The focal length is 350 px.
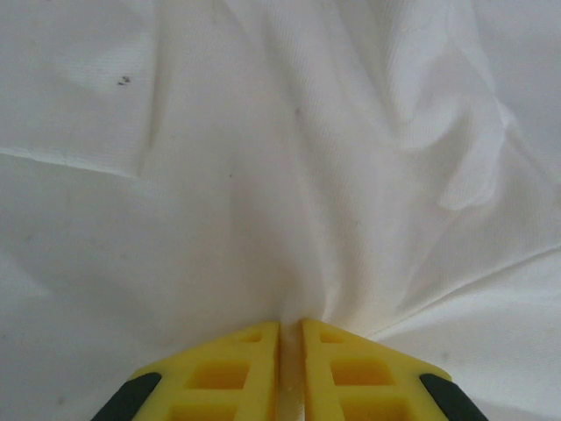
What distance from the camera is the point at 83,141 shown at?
0.283 ft

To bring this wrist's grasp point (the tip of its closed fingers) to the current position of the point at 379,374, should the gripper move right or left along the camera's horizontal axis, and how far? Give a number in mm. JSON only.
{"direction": "right", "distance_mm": 18}

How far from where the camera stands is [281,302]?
0.095m

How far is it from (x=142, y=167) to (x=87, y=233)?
22mm

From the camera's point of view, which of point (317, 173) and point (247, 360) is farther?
point (317, 173)

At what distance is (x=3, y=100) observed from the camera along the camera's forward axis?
0.085 meters

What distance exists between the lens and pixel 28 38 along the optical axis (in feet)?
0.284

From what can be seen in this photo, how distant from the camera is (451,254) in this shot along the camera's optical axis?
0.102m

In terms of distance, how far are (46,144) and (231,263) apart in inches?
2.23

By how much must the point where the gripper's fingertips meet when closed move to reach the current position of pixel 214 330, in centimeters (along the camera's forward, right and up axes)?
(0.0, -2.0, 0.3)

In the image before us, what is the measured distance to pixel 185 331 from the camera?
0.092 metres

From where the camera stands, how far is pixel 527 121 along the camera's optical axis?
10.8cm

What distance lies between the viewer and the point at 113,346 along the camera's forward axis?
0.090 metres

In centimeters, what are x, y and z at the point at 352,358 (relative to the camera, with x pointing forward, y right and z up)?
(7.1, 1.4, -3.1)

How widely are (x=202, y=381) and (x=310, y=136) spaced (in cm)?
6.6

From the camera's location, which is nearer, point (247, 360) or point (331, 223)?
point (247, 360)

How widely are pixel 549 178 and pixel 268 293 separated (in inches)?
3.70

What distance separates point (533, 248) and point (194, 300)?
0.102 metres

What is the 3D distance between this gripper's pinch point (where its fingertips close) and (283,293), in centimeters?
1.3

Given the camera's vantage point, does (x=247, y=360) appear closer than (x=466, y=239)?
Yes

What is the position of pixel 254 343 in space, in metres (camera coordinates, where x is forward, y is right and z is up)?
(0.078, -0.007, -0.030)

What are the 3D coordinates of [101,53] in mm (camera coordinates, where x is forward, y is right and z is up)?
(87, -47, 40)

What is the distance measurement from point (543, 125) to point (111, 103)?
12.9cm

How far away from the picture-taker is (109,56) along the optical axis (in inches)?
3.42
